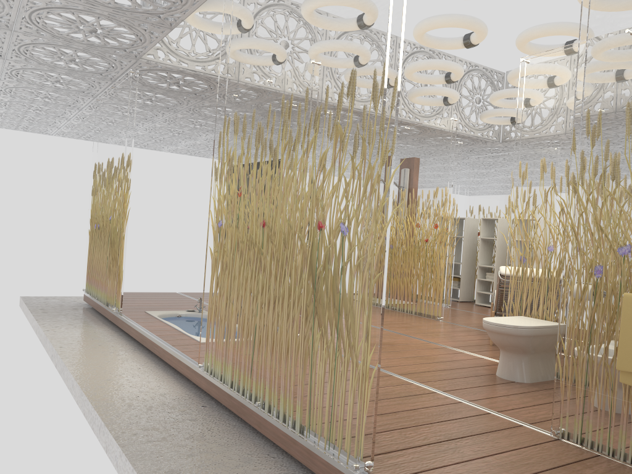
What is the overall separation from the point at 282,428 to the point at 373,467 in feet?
2.14

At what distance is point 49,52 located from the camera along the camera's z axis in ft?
19.9

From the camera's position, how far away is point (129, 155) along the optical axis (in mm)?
5896

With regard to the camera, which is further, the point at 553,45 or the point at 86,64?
the point at 86,64

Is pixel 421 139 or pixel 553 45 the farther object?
pixel 421 139

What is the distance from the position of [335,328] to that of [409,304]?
5.19 metres

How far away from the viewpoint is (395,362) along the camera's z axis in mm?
4392

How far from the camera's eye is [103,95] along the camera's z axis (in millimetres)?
6942

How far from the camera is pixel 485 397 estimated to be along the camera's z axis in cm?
356

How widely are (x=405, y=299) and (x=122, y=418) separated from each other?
16.2ft

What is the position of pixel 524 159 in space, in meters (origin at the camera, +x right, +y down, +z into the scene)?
(1.75, -0.65, 4.57)

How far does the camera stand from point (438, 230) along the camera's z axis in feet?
23.2

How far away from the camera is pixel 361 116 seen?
234 centimetres

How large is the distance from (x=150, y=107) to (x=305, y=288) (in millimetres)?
6793

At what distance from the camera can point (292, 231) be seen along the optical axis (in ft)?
9.11

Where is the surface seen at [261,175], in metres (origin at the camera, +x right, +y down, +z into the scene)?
(-0.31, -0.35, 3.10)

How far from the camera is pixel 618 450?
258 centimetres

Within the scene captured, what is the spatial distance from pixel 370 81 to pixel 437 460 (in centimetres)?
169

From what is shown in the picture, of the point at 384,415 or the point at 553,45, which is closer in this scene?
the point at 384,415

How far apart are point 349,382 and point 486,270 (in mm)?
7528

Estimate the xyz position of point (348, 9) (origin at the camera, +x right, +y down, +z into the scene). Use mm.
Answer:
(147, -1028, 2475)

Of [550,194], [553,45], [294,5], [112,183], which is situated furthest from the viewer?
[112,183]

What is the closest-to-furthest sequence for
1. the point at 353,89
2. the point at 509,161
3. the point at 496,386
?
1. the point at 353,89
2. the point at 496,386
3. the point at 509,161
